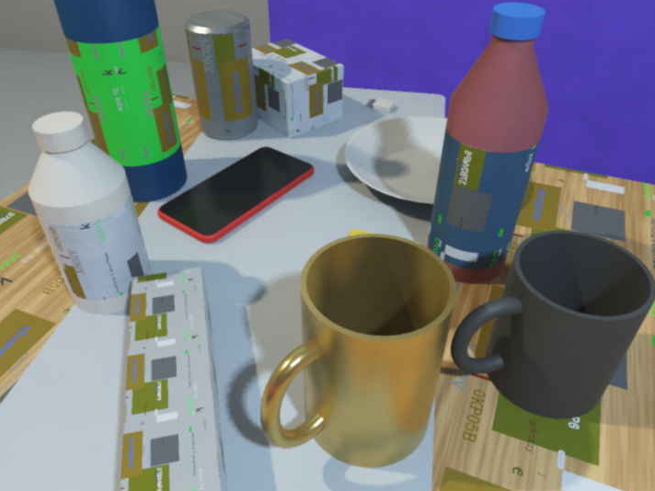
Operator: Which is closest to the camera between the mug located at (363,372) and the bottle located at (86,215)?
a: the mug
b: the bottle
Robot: a
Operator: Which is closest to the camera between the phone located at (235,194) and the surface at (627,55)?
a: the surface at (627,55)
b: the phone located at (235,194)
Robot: b
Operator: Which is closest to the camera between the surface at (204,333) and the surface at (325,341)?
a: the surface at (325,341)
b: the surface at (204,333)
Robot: a
